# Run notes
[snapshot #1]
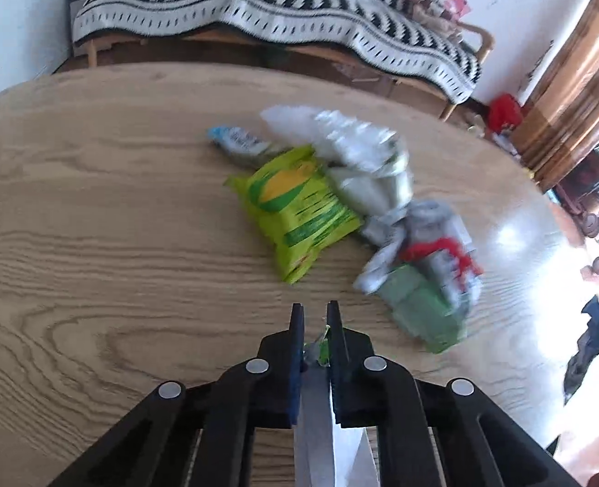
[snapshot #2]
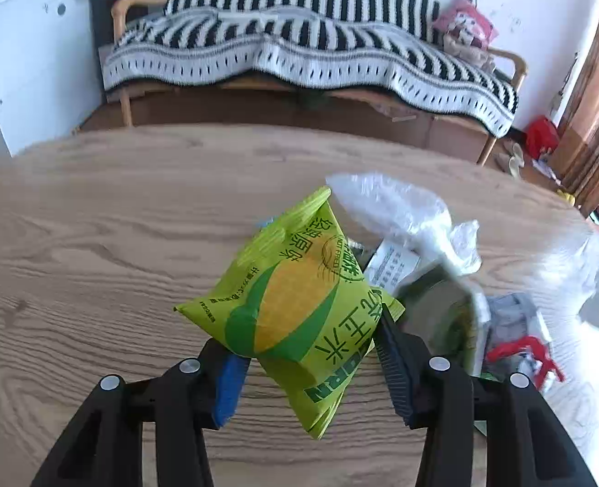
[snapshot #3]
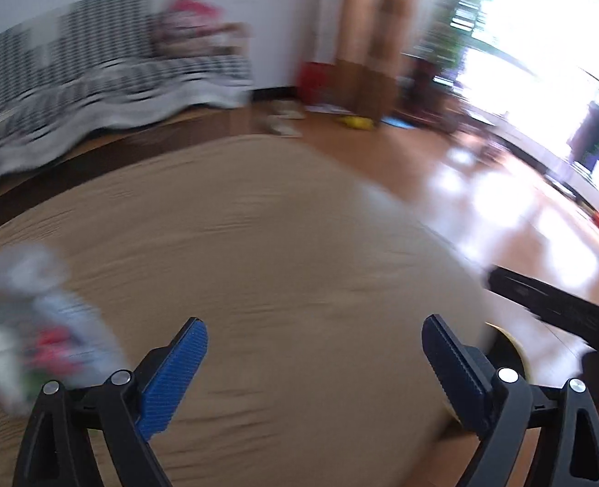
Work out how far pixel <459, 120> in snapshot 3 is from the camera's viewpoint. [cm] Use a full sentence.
The picture puts pixel <459, 120> in snapshot 3 at a depth of 208.8 cm.
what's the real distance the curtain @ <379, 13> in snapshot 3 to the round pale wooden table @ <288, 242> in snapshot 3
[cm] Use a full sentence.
distance from the curtain @ <379, 13> in snapshot 3 to the round pale wooden table @ <288, 242> in snapshot 3 is roughly 199.1 cm
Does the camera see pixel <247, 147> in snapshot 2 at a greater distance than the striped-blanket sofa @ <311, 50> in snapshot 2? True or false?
False.
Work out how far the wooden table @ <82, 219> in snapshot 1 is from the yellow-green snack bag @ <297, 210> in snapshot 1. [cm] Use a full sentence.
The real-world distance between the wooden table @ <82, 219> in snapshot 1 and the yellow-green snack bag @ <297, 210> in snapshot 1 is approximately 18.0 cm.
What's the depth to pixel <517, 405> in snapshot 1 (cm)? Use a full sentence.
From the lens, pixel <517, 405> in snapshot 1 is about 19.1 cm away.
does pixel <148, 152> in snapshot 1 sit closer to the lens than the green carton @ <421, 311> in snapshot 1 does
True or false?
False.
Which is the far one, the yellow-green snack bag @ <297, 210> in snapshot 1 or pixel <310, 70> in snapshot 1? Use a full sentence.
Of the yellow-green snack bag @ <297, 210> in snapshot 1 and pixel <310, 70> in snapshot 1, the one with the larger depth is pixel <310, 70> in snapshot 1.
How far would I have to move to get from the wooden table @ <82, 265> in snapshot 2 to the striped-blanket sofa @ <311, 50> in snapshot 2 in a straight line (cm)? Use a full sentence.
Measured in 3D, the distance from the wooden table @ <82, 265> in snapshot 2 to the striped-blanket sofa @ <311, 50> in snapshot 2 is 87.2 cm.
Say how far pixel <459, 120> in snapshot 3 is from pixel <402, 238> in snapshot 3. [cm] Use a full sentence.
A string stretched from pixel <459, 120> in snapshot 3 to pixel <402, 238> in snapshot 3 would measure 245.2 cm.
